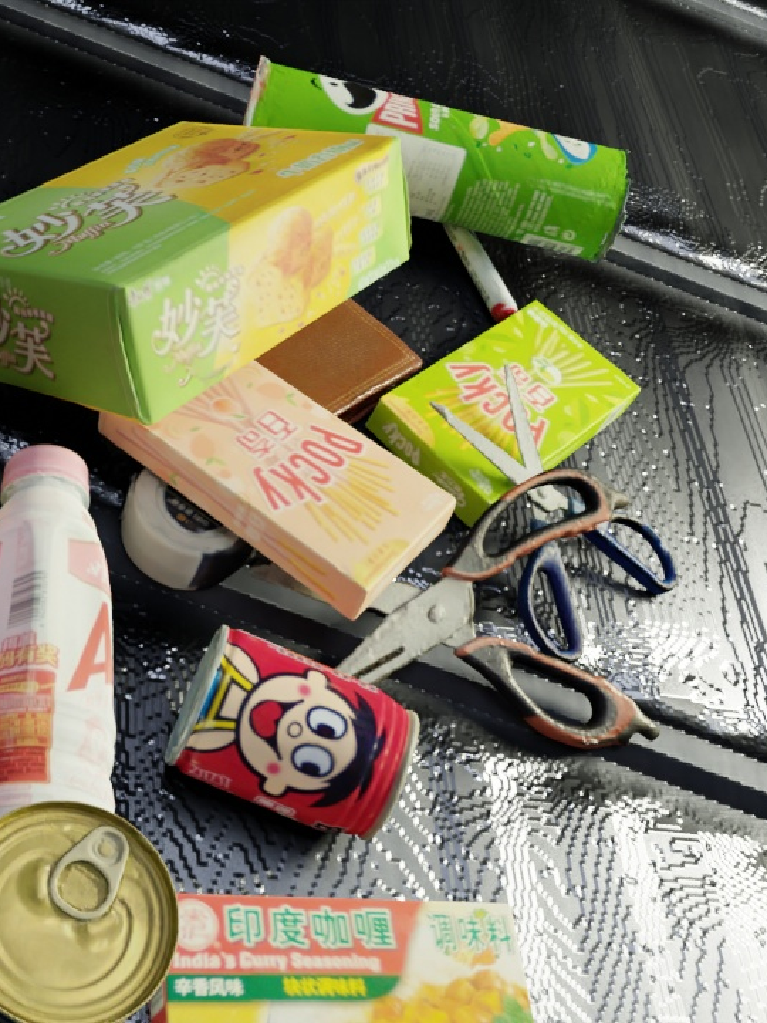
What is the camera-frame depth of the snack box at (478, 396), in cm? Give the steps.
Edge pixels: (412, 467), (594, 347)
Real size parallel to the image plane ≈ 12.5 cm
Size in the image = √((594 − 412)² + (467 − 347)²) = 218 px
Focal length ≈ 1300 px
Distance = focal length × real size ÷ size in the image = 1300 × 12.5 ÷ 218 = 74.5 cm
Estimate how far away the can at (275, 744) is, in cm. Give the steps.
Edge pixels: (188, 691), (402, 781)
Real size parallel to the image plane ≈ 10.0 cm
Size in the image = √((402 − 188)² + (781 − 691)²) = 232 px
Distance = focal length × real size ÷ size in the image = 1300 × 10.0 ÷ 232 = 56.0 cm
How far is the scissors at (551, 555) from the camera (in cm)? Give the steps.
Edge pixels: (501, 369), (666, 593)
Real size parallel to the image plane ≈ 14.8 cm
Size in the image = √((666 − 501)² + (593 − 369)²) = 278 px
Distance = focal length × real size ÷ size in the image = 1300 × 14.8 ÷ 278 = 69.2 cm
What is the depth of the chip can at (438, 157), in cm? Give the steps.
Edge pixels: (245, 113), (626, 211)
Real size parallel to the image plane ≈ 24.3 cm
Size in the image = √((626 − 245)² + (211 − 113)²) = 393 px
Distance = focal length × real size ÷ size in the image = 1300 × 24.3 ÷ 393 = 80.4 cm
